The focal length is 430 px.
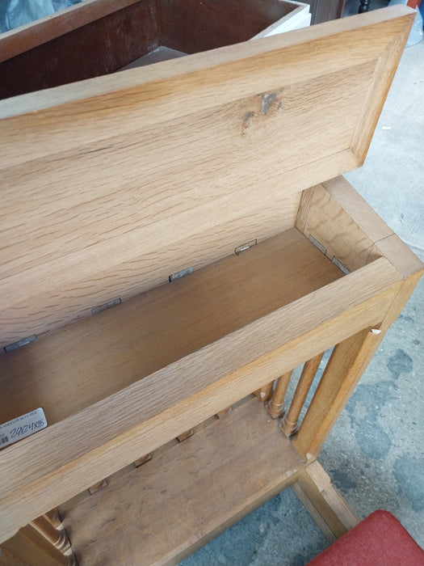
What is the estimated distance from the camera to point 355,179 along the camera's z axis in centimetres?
194

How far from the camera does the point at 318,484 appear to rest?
105cm

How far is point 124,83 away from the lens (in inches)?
14.3

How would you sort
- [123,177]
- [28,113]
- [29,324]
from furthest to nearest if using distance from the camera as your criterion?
1. [29,324]
2. [123,177]
3. [28,113]

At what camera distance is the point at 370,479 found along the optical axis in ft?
3.86

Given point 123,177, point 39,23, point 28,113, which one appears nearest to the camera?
point 28,113

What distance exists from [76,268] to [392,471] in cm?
109

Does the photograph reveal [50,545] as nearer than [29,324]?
No

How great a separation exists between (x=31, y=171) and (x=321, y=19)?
218 centimetres

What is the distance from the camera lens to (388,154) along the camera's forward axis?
2.06 meters

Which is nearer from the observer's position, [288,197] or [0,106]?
[0,106]

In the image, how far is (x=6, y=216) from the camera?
39 centimetres

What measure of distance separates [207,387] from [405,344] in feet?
3.74

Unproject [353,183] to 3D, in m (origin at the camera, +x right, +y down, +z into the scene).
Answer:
(0.63, -0.44, 1.93)

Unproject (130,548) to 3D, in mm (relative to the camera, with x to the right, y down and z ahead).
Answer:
(-169, 549, 894)

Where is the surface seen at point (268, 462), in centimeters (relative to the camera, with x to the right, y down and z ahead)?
(13, 42, 102)

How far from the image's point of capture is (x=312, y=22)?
2.09 meters

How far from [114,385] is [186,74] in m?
0.40

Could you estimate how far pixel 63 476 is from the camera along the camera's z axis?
0.44m

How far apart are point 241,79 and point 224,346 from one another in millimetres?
292

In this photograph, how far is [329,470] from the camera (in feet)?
3.90

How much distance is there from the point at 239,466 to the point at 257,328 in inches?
23.6

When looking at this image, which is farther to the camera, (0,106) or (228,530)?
(228,530)
